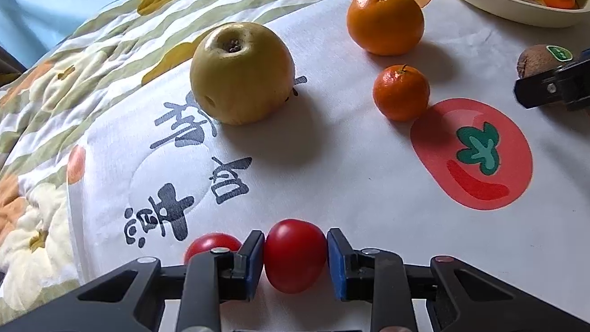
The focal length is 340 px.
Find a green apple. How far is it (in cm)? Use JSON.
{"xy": [240, 68], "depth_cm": 19.8}
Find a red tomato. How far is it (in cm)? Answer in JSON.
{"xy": [296, 247], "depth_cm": 13.8}
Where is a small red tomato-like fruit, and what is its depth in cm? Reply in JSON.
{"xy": [216, 239], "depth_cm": 15.4}
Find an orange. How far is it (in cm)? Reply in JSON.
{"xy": [401, 90], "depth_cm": 19.2}
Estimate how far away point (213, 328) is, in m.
0.06
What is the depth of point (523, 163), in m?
0.17
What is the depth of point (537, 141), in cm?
17.6
